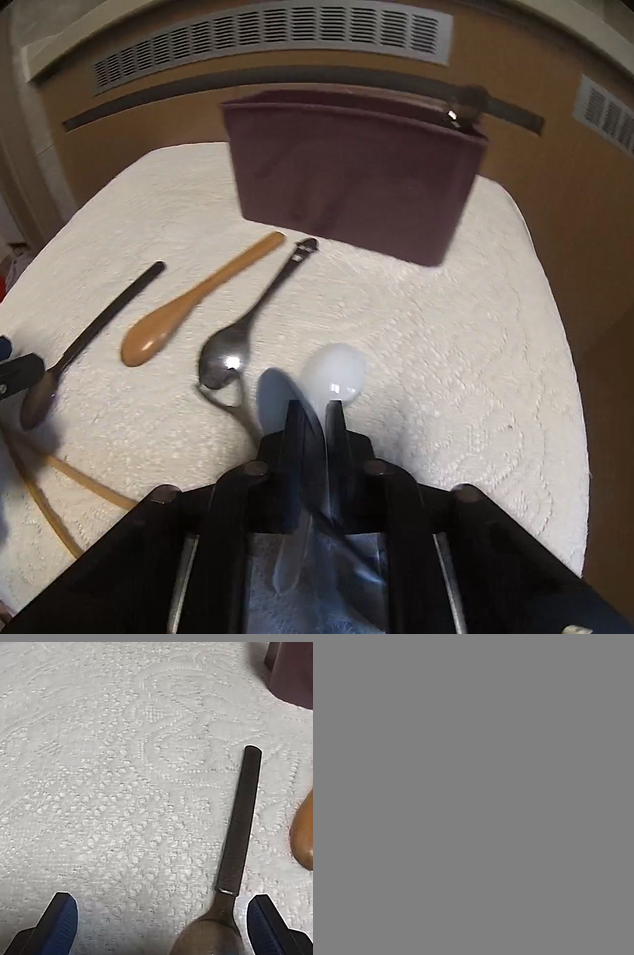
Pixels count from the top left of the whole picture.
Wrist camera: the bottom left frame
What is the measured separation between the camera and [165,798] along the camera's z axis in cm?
18.0

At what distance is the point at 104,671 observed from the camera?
25.4 cm

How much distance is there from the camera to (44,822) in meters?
0.163

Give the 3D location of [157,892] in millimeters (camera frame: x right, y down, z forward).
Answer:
(1, 43, 147)

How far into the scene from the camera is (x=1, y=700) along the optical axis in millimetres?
222

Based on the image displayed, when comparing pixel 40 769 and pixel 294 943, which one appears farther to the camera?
pixel 40 769

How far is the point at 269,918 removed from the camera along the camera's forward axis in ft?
0.306

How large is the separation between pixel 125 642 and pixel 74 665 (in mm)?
62

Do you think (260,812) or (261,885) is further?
(260,812)

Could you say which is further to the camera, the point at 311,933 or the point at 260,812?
the point at 260,812

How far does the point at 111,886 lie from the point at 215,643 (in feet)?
0.893

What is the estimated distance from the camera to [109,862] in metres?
0.154

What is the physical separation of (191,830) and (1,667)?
22.1 cm

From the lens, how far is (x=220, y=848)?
16.4 centimetres

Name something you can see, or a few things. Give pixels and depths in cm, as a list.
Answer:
- cloth-covered table (79, 748): 19.7 cm

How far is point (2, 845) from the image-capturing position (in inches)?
5.98

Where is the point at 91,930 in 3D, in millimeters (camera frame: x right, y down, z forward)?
(-28, 57, 132)
